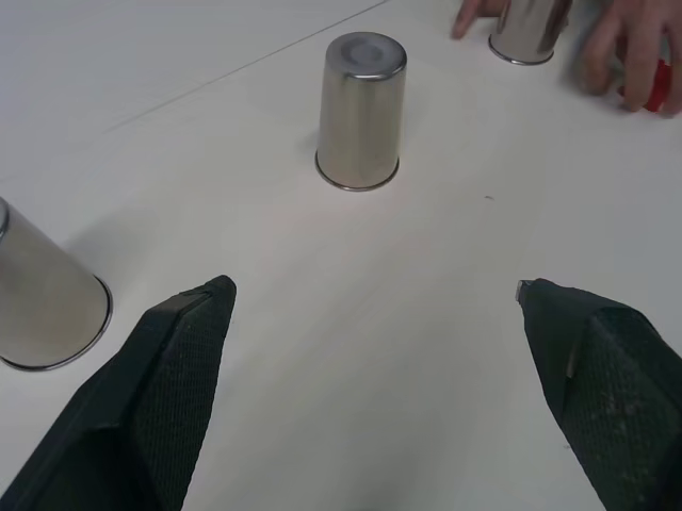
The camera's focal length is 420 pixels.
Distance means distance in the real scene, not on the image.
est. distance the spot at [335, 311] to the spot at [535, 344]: 15 centimeters
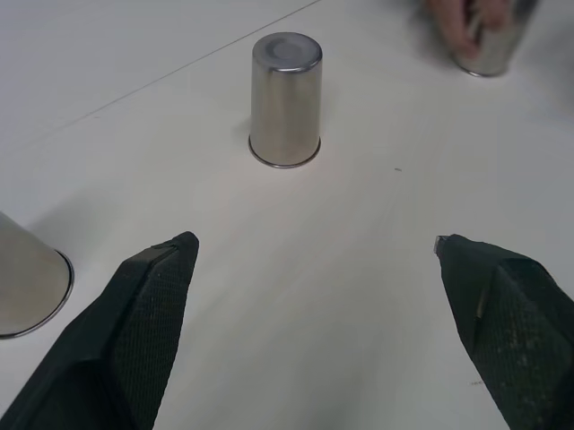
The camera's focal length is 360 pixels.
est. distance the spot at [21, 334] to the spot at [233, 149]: 19 centimeters
